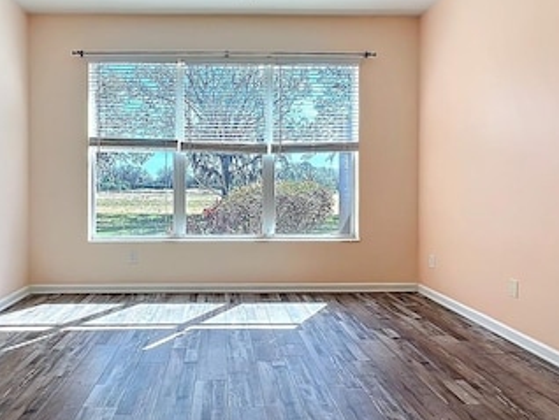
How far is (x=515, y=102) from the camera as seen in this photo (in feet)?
11.9

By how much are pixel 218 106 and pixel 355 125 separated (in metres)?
1.39

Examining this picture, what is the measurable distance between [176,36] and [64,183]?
1.82 m

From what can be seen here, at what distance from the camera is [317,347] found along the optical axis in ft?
11.3

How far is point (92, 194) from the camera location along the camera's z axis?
4.92 metres

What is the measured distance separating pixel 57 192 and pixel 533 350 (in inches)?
164

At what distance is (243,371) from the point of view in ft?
9.67

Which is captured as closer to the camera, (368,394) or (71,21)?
(368,394)

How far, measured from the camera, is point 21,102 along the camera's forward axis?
4.57m

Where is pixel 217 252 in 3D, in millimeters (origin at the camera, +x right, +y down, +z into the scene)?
(-635, 410, 5048)

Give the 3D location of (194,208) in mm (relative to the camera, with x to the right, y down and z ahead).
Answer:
(-872, -25, 5076)

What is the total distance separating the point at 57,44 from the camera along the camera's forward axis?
15.6ft

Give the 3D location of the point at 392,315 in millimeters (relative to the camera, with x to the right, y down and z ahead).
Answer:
(907, 854, 4333)

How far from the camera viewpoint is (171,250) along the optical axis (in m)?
5.00

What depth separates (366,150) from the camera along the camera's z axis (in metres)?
5.18

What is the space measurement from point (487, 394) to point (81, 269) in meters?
3.70

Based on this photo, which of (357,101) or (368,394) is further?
(357,101)

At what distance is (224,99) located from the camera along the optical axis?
5.02 metres

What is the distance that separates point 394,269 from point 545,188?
214 cm

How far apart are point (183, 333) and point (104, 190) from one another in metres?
1.99

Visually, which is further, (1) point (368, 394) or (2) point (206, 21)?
(2) point (206, 21)
